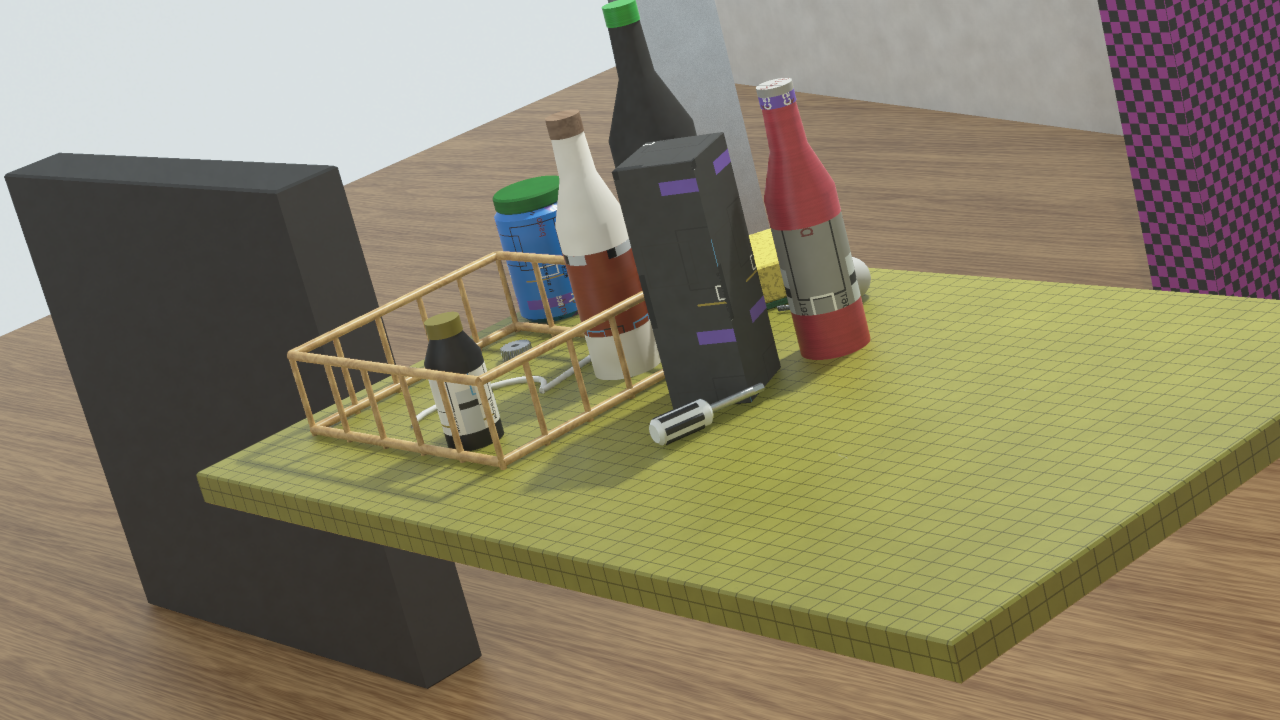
Q1. Range to the bottle at (462,398)? A rough figure will do. Reply in plain English.
A1. From where the picture was taken, the bottle at (462,398) is about 2.1 metres away.

Q2. How much distance separates the camera from pixel (647,235)? A rough figure will do. Reply in plain English.
A2. The distance from the camera to pixel (647,235) comes out to 2.0 metres.

Q3. What's the range from the camera to the jar at (534,235)? A rough figure will do. Reply in plain English.
A3. The image puts the jar at (534,235) at a depth of 2.4 metres.

Q4. Please give distance of the bottle at (462,398) from the jar at (534,235). A rough figure will do. Reply in plain English.
A4. Measured in 3D, the distance from the bottle at (462,398) to the jar at (534,235) is 0.3 metres.

